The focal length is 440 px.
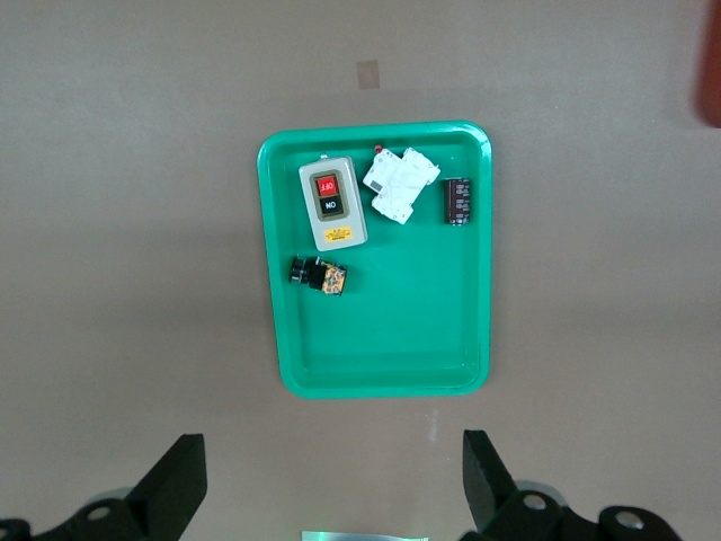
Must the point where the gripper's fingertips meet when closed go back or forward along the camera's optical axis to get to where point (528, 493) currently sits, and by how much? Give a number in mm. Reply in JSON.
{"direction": "back", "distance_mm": 54}

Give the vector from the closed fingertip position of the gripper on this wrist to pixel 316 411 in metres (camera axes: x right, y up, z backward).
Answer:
(-0.056, -0.125, -0.434)

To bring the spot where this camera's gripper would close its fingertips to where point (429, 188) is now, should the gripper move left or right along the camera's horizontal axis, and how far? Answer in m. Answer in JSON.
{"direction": "right", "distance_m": 0.087}

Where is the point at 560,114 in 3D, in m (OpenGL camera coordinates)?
(0.220, 0.180, -0.486)

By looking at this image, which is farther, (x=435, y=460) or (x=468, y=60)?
(x=435, y=460)

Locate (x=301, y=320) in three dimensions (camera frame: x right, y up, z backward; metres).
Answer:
(-0.081, -0.058, -0.564)

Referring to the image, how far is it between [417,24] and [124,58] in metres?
0.332

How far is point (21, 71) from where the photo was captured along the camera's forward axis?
0.502m

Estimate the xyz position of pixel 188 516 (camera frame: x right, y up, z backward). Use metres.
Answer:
(-0.055, -0.076, -0.135)

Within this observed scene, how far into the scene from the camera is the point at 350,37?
0.476m

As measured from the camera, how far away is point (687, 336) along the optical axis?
54.5cm

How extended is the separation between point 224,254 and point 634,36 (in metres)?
0.524

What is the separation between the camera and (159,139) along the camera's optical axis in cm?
51.4

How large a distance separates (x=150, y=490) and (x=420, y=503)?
1.962 feet

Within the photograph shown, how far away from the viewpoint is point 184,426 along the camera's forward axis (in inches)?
24.22

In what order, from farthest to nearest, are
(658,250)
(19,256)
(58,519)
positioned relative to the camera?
1. (58,519)
2. (19,256)
3. (658,250)

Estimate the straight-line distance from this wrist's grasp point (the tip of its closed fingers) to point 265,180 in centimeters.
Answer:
38.4

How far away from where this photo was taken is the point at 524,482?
0.611 meters

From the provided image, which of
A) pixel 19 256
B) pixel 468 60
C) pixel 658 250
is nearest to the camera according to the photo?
pixel 468 60

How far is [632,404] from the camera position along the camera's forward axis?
1.877 feet

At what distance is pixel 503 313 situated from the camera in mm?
548

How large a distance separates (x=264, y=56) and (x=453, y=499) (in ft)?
2.072

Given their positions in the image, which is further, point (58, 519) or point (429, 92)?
point (58, 519)

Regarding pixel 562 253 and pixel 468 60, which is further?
pixel 562 253

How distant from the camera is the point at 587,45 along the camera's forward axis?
0.466 meters

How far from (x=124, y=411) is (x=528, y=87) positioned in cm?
67.2

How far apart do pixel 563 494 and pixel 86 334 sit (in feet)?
2.291
